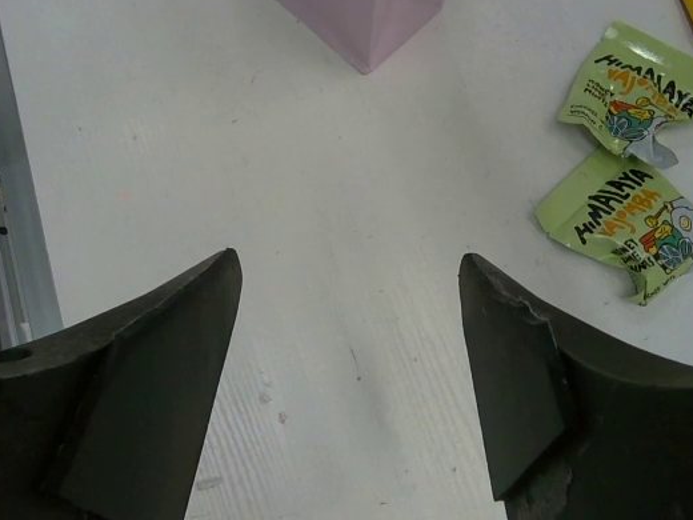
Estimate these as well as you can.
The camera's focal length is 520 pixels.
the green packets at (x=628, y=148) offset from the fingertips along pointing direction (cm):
16
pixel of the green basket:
green basket not visible
